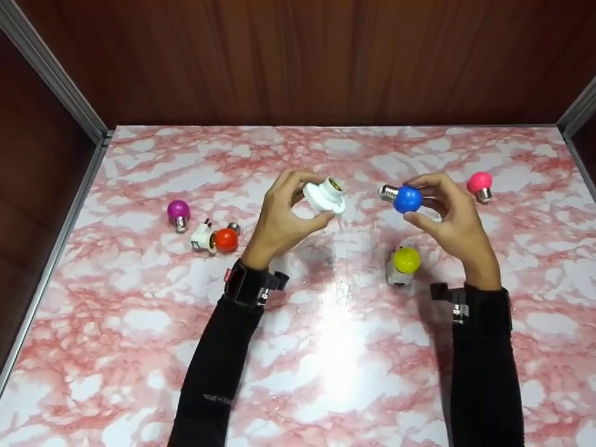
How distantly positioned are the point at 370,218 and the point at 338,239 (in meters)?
0.084

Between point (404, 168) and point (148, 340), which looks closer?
point (148, 340)

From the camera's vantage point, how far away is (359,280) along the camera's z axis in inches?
24.10

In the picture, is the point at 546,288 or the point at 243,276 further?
the point at 546,288

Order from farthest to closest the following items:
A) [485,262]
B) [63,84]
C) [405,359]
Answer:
[63,84] > [405,359] > [485,262]

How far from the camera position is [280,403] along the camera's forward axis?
20.33 inches

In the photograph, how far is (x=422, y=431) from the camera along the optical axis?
1.608 ft

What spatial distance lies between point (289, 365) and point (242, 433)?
11.9cm

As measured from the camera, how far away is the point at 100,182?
0.755 meters

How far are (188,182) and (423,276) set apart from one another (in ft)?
1.764

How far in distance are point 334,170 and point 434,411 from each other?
500 mm

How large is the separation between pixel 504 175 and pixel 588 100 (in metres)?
0.275

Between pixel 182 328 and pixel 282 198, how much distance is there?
1.012ft

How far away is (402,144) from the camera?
0.779 meters

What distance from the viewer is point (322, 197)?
488 mm

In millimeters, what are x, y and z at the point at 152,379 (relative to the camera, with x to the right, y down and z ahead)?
(-240, 257, 543)

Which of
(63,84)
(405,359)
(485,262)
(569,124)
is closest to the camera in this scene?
(485,262)

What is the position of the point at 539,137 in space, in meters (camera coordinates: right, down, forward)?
(0.582, -0.208, 0.772)

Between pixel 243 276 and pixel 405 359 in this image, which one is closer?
pixel 243 276

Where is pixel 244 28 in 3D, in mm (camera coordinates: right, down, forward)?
(-105, -383, 649)

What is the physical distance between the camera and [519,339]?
548 millimetres

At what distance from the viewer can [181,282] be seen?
2.055 ft

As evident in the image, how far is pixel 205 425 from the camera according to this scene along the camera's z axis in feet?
1.422
